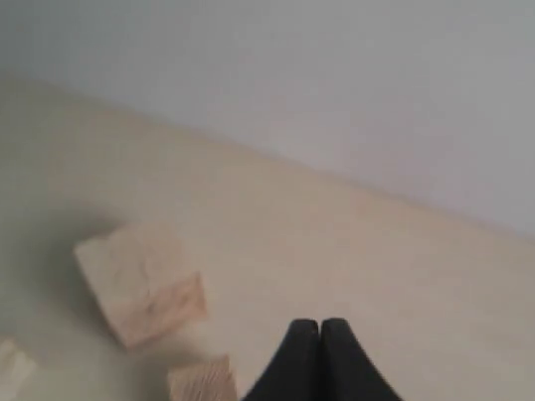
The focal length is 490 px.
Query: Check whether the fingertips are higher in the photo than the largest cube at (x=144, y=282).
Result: No.
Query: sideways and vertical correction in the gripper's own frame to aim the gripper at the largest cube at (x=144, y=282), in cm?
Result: Move 13.4 cm to the left and 11.0 cm down.
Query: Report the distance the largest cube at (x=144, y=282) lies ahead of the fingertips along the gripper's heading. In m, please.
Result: 0.246 m in the pointing direction.
